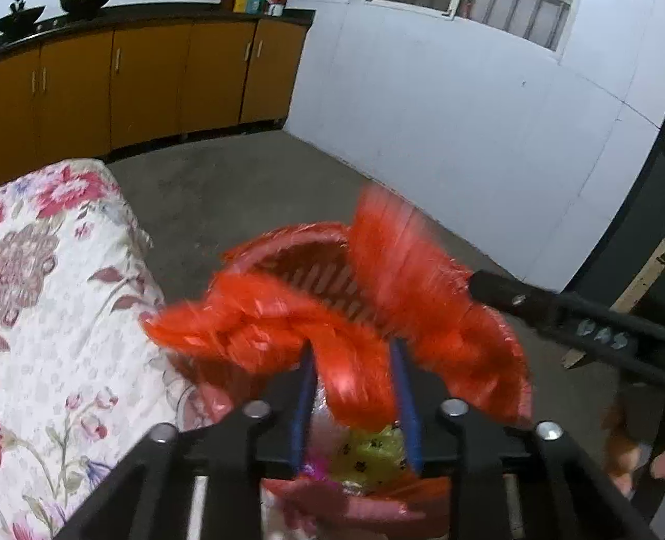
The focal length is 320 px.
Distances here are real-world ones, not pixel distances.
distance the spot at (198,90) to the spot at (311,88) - 27.3 inches.
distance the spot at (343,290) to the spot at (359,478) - 8.6 inches.
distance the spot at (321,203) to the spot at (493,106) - 34.5 inches.
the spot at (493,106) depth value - 42.8 inches.
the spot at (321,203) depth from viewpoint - 54.5 inches.
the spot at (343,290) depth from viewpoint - 14.4 inches.
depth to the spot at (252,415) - 3.0 inches.
